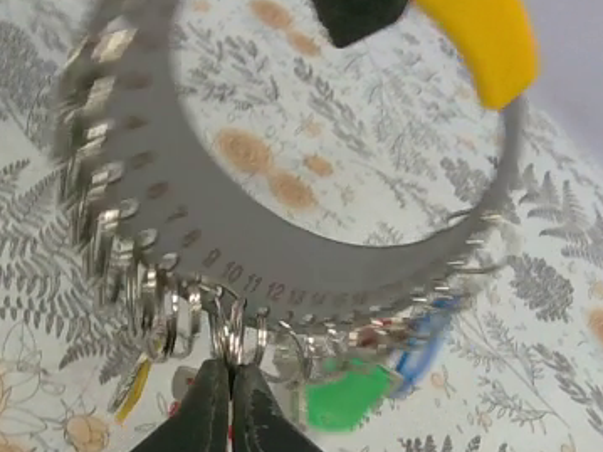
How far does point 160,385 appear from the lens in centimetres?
29.3

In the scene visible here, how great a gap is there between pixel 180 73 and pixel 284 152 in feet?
0.29

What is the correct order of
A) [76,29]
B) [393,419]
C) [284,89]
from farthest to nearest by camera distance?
1. [284,89]
2. [76,29]
3. [393,419]

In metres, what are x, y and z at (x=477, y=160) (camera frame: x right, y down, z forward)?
(0.140, -0.051, 0.553)

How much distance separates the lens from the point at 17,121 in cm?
36.0

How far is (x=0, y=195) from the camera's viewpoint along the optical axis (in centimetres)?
32.2

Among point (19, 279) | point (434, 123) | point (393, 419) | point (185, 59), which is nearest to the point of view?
point (19, 279)

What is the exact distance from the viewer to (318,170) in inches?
17.74

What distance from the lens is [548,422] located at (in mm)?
392

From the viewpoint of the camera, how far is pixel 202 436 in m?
0.10

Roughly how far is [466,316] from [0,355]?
0.28 m

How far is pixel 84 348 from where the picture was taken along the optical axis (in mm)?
288

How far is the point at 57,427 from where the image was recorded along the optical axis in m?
0.26

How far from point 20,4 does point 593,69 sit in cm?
51.3

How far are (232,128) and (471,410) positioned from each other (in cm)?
23.0

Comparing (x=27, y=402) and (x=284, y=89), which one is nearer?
(x=27, y=402)

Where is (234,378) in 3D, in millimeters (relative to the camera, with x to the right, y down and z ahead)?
(-14, 31, 132)

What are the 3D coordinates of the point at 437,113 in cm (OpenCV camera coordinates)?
(11.2, -9.2, 57.4)

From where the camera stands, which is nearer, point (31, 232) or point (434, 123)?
point (31, 232)

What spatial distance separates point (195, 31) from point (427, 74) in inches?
8.71

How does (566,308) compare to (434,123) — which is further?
(434,123)

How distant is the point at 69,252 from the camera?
31.9 cm
